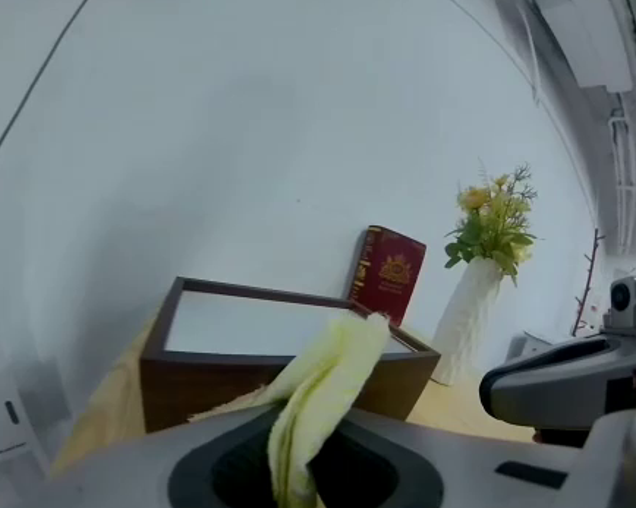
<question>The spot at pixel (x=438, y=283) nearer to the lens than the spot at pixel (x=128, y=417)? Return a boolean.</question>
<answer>false</answer>
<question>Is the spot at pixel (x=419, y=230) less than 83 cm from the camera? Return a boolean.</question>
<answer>true</answer>
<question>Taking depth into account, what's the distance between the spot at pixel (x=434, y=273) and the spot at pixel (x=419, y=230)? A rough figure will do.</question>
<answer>14 cm</answer>
